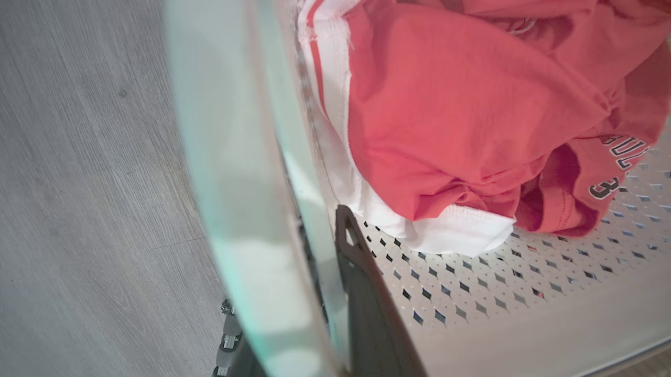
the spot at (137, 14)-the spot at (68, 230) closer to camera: spot at (137, 14)
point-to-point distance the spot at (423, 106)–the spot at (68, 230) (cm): 54.5
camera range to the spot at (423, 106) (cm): 12.1
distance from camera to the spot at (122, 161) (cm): 36.6
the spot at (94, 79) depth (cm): 33.0
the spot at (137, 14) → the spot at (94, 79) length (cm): 10.6
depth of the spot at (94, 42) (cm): 31.8
